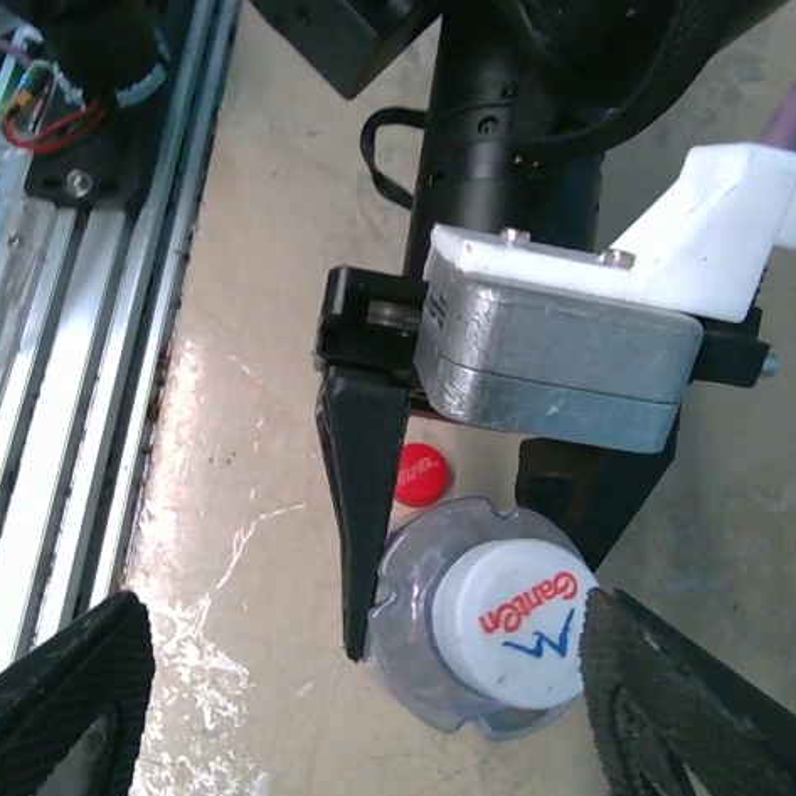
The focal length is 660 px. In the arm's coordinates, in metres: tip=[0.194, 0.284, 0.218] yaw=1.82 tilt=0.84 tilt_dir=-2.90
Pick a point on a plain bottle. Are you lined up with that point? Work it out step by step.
Plain bottle: pixel (408, 673)
Going straight down, the gripper lands at: (368, 633)
Gap right in the image ≈ 0.008 m
Gap up in the image ≈ -0.008 m
Image right, in the arm's axes = (cos(yaw), sin(yaw)) = (cos(1.82), sin(1.82)) = (-0.247, 0.969)
Image up, in the arm's axes = (-sin(yaw), cos(yaw)) = (-0.969, -0.247)
Move = gap right × image right + gap up × image up = 0.008 × (-0.247, 0.969) + (-0.008) × (-0.969, -0.247) = (0.006, 0.010) m
New position = tip + move = (0.194, 0.284) + (0.006, 0.010) = (0.200, 0.294) m
Length of the move = √(0.006² + 0.010²) = 0.012 m
Lined up (within 0.02 m)? 0.012 < 0.02, so yes
